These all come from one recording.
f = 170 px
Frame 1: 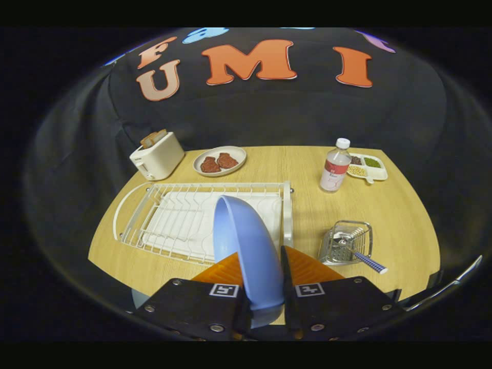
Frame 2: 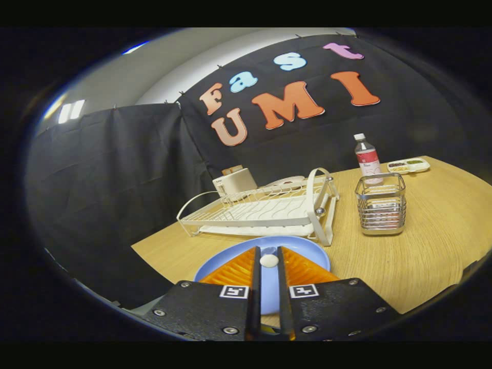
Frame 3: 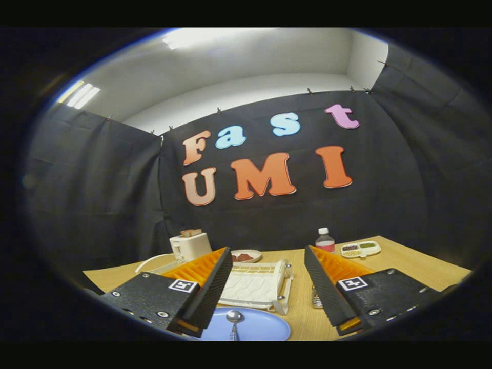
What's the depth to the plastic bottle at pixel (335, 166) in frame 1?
34.0 centimetres
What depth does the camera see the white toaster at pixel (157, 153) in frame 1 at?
51.7 centimetres
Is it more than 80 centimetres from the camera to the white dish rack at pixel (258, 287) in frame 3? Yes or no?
No
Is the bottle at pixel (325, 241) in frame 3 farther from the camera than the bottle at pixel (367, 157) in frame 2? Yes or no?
Yes
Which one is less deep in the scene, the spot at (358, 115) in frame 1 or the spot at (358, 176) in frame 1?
The spot at (358, 176) in frame 1
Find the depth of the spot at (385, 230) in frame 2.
19.2 centimetres
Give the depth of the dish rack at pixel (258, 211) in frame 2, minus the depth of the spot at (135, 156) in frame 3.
-45.9 centimetres
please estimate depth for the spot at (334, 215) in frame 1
37.1 centimetres
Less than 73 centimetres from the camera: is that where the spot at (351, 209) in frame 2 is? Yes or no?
Yes
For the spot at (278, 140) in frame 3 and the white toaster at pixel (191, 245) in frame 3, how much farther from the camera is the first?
22.8 centimetres
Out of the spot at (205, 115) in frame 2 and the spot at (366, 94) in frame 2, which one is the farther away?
The spot at (205, 115) in frame 2
